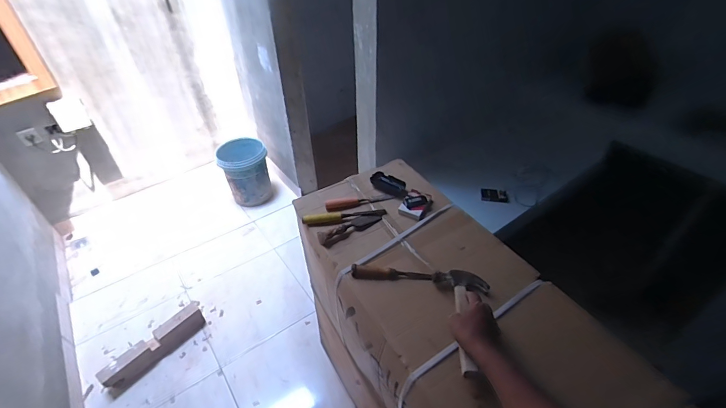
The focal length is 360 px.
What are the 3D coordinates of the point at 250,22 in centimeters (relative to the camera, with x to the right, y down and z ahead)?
(-59.7, -96.0, 189.5)

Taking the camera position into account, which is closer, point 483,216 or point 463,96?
point 483,216

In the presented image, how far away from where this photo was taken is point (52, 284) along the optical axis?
1712 millimetres

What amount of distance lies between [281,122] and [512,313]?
1.672 m

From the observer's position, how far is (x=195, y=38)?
2.118 m

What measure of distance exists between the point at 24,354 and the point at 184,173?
4.664 feet

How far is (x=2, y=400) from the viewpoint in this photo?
3.319ft

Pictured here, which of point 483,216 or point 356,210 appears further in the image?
point 483,216

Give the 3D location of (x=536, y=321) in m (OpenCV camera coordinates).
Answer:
(0.397, 0.268, 0.817)

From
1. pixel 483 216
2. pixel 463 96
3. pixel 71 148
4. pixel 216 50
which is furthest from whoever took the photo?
pixel 216 50

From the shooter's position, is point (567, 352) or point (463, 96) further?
point (463, 96)

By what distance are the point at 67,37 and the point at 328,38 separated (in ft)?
4.248

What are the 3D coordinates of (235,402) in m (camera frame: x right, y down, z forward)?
(-0.519, 0.809, 1.458)

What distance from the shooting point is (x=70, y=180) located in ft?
6.764

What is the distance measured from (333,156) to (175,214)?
1.206 m

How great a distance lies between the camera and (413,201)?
101.9 cm

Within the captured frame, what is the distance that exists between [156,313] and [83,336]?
11.76 inches

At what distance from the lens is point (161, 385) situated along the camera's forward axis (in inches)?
58.76

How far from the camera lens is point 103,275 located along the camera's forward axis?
209.3 centimetres

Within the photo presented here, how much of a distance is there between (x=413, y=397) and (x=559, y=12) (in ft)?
3.810

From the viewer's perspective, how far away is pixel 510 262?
0.887 m

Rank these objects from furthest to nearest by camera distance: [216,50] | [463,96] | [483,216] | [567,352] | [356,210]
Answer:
[216,50] → [463,96] → [483,216] → [356,210] → [567,352]

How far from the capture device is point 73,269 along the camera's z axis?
2.004 metres
